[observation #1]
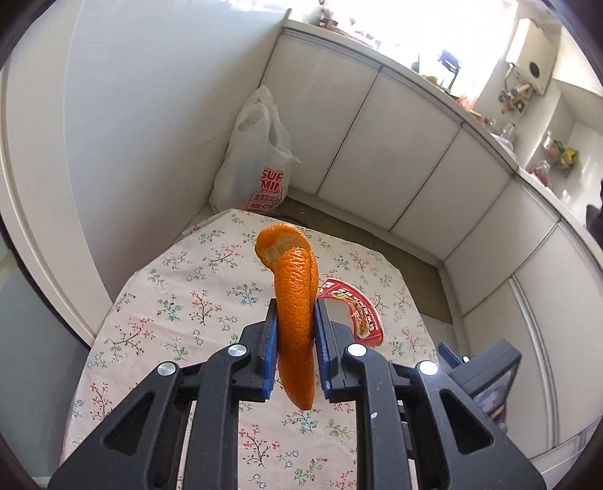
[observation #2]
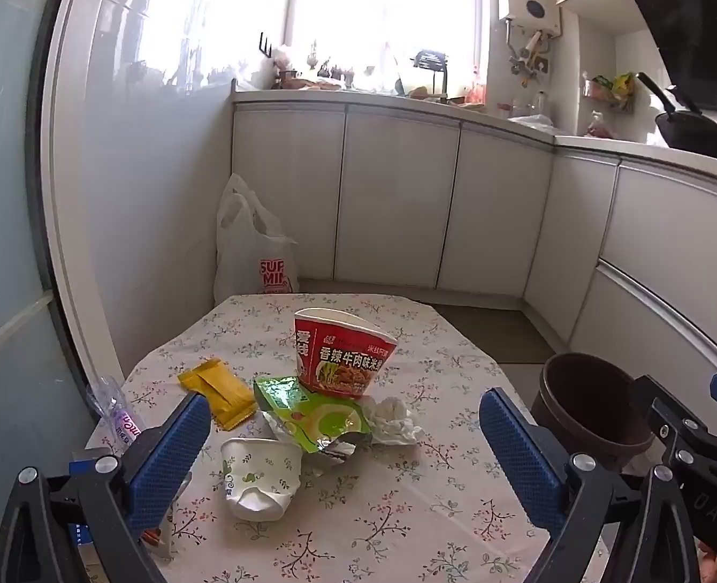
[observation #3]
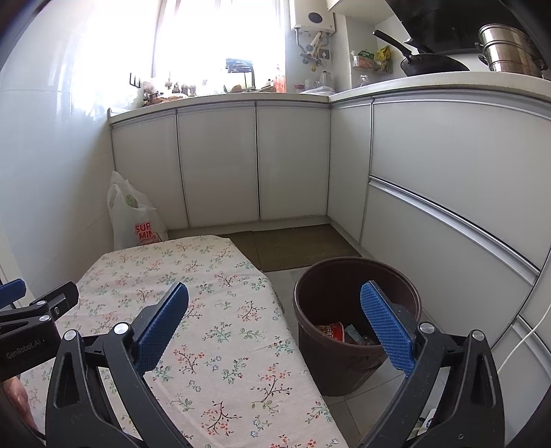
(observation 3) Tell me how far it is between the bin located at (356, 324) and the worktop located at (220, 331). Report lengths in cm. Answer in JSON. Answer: {"result_cm": 38.5}
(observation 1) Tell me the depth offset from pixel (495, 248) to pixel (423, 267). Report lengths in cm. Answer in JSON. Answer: {"result_cm": 37.5}
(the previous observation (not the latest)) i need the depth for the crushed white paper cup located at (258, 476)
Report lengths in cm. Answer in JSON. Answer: {"result_cm": 27.9}
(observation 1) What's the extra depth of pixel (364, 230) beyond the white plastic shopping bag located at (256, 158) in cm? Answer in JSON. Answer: {"result_cm": 38.8}
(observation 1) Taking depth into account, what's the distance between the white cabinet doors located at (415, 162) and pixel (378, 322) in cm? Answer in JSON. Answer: {"result_cm": 78.1}
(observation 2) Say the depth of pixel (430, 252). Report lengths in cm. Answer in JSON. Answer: {"result_cm": 121.4}
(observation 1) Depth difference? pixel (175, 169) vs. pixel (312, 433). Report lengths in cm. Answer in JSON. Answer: {"result_cm": 26.7}
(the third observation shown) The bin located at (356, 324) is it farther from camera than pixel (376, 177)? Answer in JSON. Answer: {"result": false}
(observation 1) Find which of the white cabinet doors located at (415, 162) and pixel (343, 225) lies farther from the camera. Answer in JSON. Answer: {"result": "pixel (343, 225)"}
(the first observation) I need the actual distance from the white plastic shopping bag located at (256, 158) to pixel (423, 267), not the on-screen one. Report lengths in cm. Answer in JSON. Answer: {"result_cm": 100.5}
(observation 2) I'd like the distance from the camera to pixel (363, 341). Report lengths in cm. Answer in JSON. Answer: {"result_cm": 38.1}
